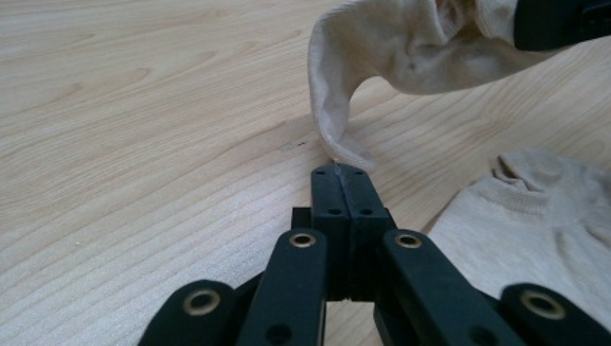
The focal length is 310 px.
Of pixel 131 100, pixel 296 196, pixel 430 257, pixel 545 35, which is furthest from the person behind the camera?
pixel 131 100

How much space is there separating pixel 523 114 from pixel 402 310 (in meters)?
0.23

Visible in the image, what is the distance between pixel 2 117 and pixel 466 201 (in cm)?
25.7

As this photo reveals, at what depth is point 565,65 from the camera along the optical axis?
0.30 m

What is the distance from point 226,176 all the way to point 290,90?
0.286 feet

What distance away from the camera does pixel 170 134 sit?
0.585 ft

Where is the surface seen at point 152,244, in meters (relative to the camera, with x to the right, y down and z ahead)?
(-0.067, 0.031, 0.135)

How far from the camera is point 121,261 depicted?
0.13 meters

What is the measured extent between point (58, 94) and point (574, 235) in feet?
0.97

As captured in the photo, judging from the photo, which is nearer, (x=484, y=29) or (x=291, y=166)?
(x=484, y=29)

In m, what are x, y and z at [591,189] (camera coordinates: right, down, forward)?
(0.164, 0.009, 0.178)

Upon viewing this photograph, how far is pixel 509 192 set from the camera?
0.16m

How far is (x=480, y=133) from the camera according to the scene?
0.699ft

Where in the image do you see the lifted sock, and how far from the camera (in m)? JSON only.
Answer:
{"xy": [339, 92], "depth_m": 0.165}

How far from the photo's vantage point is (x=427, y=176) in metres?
0.18

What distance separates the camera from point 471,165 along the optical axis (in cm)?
19.2

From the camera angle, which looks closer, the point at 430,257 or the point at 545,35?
the point at 430,257

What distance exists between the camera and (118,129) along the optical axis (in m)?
0.18

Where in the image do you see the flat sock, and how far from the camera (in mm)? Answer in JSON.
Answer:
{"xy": [519, 231], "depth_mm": 152}
